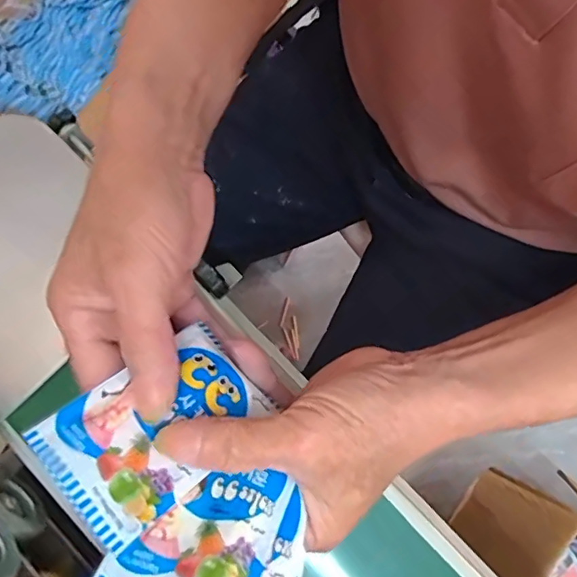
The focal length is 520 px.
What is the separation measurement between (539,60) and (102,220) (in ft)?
0.67

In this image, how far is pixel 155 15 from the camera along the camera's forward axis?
259mm

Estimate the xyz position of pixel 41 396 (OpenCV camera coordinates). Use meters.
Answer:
(-0.153, 0.067, 0.321)

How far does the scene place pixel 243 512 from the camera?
223mm

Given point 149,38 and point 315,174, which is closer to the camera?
point 149,38

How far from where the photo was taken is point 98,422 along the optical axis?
230 millimetres

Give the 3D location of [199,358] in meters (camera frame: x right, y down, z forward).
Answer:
(-0.045, 0.035, 0.263)

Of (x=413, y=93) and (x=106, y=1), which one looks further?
(x=106, y=1)

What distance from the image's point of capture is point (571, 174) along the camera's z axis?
250mm

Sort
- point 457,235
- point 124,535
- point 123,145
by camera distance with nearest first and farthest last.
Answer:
1. point 124,535
2. point 123,145
3. point 457,235

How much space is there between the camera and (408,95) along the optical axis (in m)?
0.33

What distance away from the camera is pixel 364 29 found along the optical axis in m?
0.32

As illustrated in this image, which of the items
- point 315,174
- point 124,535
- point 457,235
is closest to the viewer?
point 124,535

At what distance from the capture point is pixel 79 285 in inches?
9.49

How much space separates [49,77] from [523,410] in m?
0.76

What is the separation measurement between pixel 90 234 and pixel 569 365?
236mm

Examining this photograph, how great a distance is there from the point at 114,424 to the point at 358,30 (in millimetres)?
274

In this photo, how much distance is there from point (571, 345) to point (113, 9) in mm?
772

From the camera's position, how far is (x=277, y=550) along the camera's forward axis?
0.724 ft

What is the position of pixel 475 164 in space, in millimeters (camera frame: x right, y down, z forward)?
(119, -79, 330)

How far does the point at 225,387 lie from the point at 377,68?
0.23 meters

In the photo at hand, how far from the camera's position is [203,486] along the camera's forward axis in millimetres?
232
